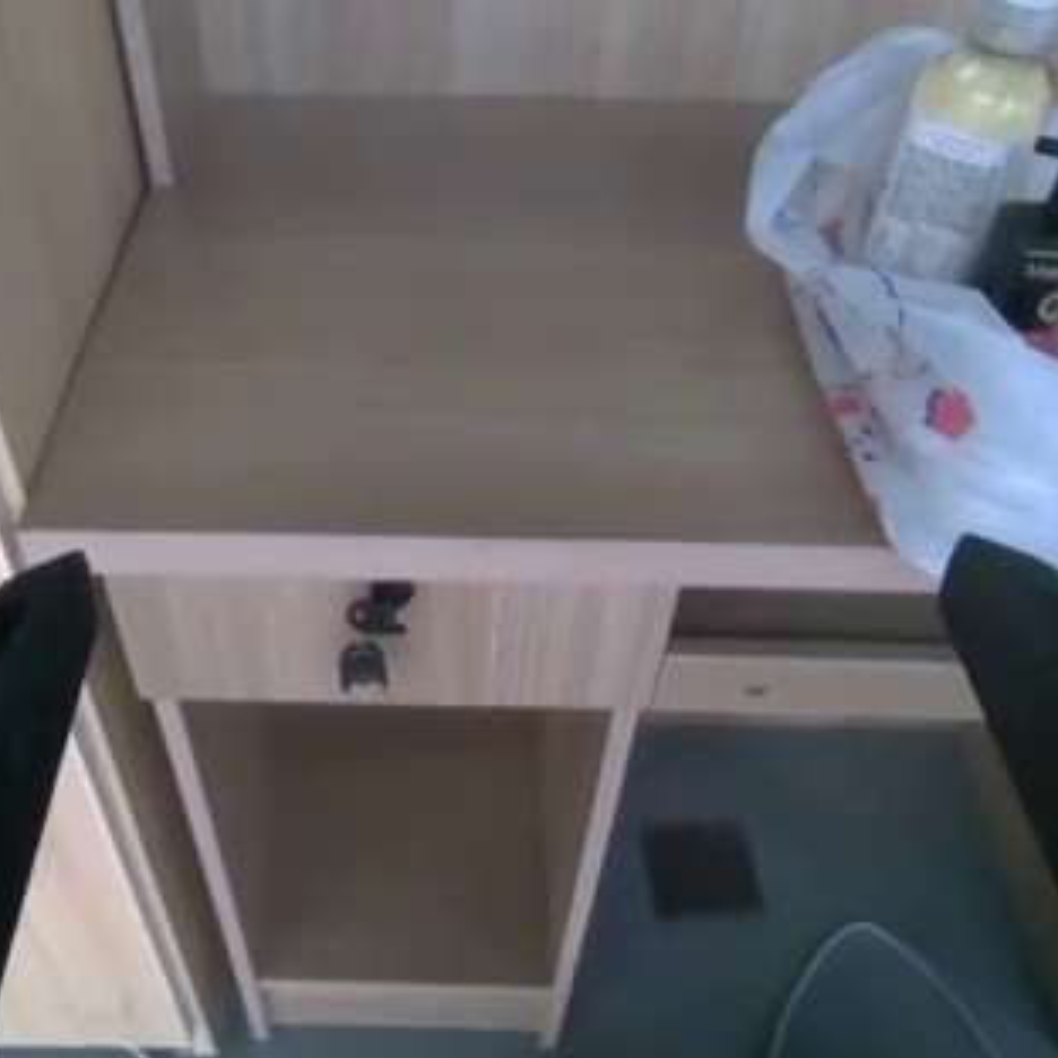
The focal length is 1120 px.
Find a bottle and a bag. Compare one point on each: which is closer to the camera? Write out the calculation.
Bottle: at (978, 113), depth ≈ 47.9 cm
Bag: at (1008, 452), depth ≈ 41.1 cm
Comparison: 41.1 < 47.9
Closer to the camera: bag
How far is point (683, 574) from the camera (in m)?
0.480
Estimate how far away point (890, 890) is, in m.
1.023
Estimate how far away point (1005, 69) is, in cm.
47.0
